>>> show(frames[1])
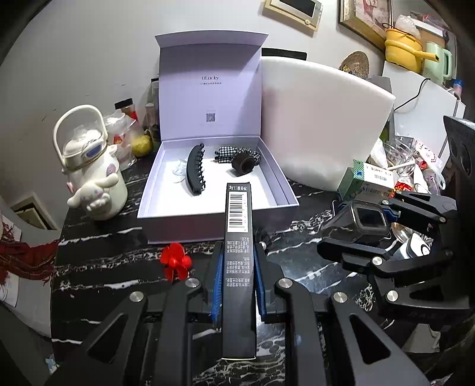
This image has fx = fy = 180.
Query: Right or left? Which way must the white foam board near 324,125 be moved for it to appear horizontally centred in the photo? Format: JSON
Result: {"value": "left"}
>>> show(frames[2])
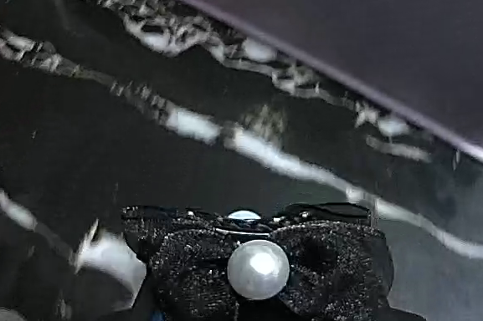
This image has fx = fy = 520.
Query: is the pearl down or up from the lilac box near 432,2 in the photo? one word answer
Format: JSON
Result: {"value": "down"}
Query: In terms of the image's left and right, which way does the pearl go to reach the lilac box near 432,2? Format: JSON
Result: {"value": "right"}
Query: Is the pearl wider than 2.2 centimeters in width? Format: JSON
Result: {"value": false}
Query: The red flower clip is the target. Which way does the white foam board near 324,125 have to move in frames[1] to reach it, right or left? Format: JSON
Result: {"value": "left"}
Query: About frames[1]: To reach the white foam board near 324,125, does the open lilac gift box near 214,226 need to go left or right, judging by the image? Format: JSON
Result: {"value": "right"}
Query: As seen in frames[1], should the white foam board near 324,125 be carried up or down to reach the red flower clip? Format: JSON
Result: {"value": "down"}
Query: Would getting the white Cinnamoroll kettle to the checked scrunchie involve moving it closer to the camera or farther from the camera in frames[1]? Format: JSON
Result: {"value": "farther"}
